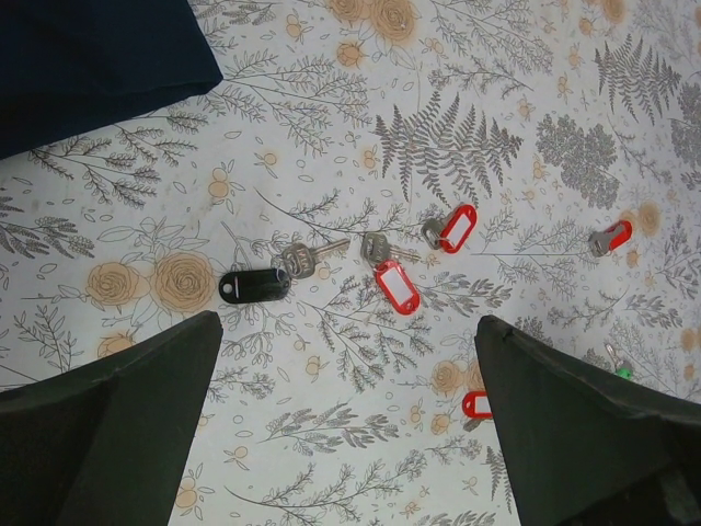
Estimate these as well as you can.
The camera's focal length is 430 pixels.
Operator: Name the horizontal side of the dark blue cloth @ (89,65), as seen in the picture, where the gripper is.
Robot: right
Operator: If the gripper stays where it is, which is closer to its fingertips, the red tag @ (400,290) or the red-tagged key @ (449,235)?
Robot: the red tag
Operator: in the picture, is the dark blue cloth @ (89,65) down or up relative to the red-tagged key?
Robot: up
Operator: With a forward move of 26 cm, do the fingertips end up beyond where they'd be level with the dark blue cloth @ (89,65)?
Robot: yes
